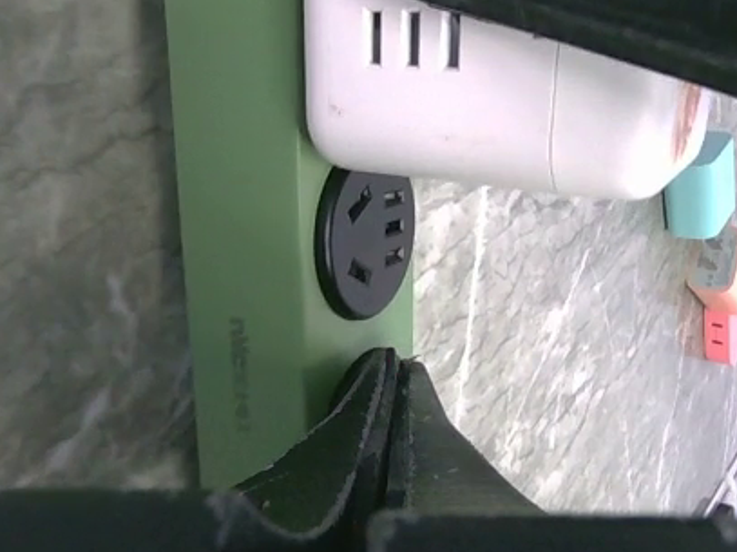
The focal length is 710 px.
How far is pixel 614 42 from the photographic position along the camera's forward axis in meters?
0.078

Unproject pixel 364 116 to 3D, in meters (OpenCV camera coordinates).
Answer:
(0.000, -0.024, 0.108)

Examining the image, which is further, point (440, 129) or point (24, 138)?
point (24, 138)

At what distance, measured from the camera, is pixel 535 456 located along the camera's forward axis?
293 millimetres

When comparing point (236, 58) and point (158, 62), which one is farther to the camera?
point (158, 62)

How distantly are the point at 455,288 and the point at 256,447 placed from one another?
0.111m

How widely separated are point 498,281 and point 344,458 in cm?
17.3

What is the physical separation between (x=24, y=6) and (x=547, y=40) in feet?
0.313

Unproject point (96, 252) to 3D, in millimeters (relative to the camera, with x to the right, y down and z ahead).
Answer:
(-54, -5, 147)

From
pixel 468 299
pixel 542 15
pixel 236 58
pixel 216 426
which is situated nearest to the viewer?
pixel 542 15

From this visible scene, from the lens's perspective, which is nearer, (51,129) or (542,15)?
(542,15)

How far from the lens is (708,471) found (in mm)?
494

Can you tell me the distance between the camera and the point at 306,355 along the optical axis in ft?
0.431

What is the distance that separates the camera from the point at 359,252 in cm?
13.6

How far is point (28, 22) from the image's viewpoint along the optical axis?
13.3 cm

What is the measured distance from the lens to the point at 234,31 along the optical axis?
0.407ft

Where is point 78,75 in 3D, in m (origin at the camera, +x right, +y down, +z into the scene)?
(-0.055, -0.038, 0.140)

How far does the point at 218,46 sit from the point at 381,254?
0.048 meters

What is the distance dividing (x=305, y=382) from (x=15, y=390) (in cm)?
5.5

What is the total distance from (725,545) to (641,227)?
33.7 centimetres

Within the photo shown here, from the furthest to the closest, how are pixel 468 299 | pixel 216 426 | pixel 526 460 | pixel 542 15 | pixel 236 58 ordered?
pixel 526 460 > pixel 468 299 > pixel 216 426 > pixel 236 58 > pixel 542 15

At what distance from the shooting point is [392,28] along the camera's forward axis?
0.101 metres

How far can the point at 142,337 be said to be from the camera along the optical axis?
0.157m
